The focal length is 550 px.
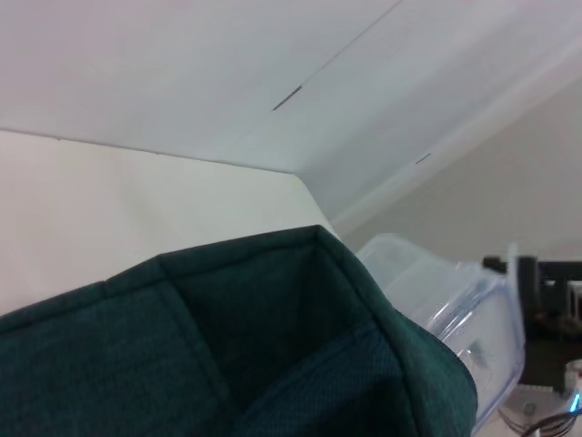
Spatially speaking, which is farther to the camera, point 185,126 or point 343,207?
point 343,207

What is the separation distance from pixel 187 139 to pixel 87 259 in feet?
0.68

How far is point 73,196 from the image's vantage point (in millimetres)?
417

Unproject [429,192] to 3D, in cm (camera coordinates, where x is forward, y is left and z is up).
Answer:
(138.0, -35.9, 7.0)

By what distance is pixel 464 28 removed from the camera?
693 millimetres

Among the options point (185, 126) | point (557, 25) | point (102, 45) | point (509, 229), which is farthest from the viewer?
point (509, 229)

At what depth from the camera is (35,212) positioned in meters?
0.38

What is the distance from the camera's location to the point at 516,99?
1157 mm

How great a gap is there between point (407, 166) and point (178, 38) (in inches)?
32.52

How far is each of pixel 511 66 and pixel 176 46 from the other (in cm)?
70.9

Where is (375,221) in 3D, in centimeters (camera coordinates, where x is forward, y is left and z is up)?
(142.3, -23.1, -0.3)

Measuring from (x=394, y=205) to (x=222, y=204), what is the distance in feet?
2.85

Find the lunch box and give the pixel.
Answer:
(464,310)

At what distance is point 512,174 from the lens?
1337 mm

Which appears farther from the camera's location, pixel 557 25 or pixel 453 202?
pixel 453 202

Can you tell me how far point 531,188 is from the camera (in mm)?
1332

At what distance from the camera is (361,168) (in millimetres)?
1010

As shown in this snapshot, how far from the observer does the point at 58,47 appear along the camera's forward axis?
35.5cm
